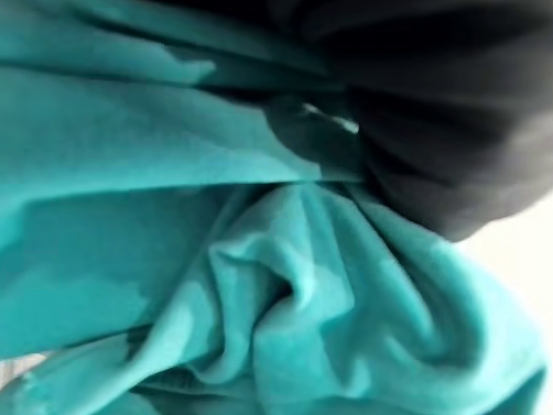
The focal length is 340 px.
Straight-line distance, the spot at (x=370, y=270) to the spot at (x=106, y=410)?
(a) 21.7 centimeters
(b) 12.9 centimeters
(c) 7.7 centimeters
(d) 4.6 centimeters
(c) 7.7 centimeters
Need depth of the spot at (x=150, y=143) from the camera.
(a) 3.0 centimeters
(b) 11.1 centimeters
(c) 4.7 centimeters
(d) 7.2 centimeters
(d) 7.2 centimeters
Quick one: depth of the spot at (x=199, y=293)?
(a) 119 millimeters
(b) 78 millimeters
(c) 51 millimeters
(b) 78 millimeters
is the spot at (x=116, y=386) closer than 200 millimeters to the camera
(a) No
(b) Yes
(b) Yes
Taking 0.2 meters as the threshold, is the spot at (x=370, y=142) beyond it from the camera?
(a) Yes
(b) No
(b) No
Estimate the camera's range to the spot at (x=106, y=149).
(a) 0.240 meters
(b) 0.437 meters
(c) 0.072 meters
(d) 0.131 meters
(c) 0.072 meters
